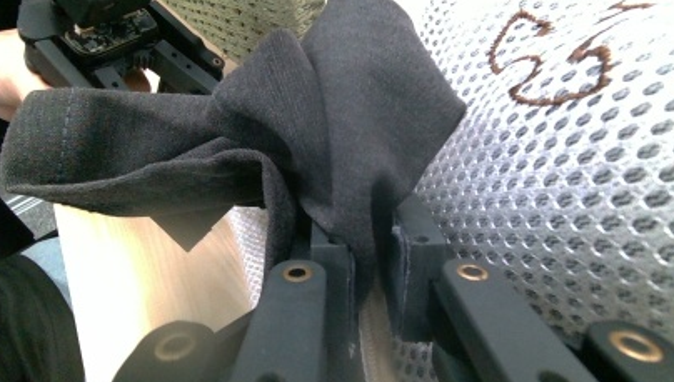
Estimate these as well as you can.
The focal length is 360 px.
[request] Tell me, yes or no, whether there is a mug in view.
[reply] No, there isn't one.
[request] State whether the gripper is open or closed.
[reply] The gripper is mostly closed, with its jaws pinching dark grey fabric.
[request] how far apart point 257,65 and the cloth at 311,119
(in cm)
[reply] Roughly 1.8 cm.
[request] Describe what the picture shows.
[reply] A black gripper holds a piece of dark grey fabric beside a whitish mesh material with brown stitching, with a light wooden surface and another black mechanical device in the background.
